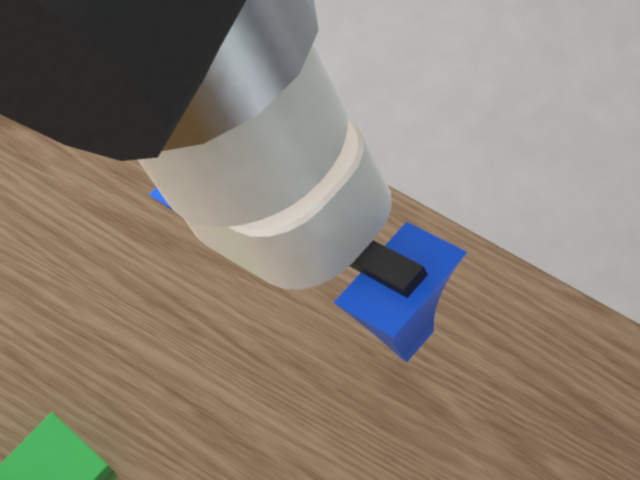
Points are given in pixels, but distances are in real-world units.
the spot at (387,159) distance from the spot at (42,448): 1043 millimeters.
which farther the spot at (371,319) or the spot at (42,448): The spot at (42,448).
lens-to-spot at (357,177) distance: 458 millimeters.
lens-to-spot at (600,111) distance: 1774 millimeters.
the spot at (387,159) depth value: 1750 millimeters.
depth to the spot at (64,305): 827 millimeters.
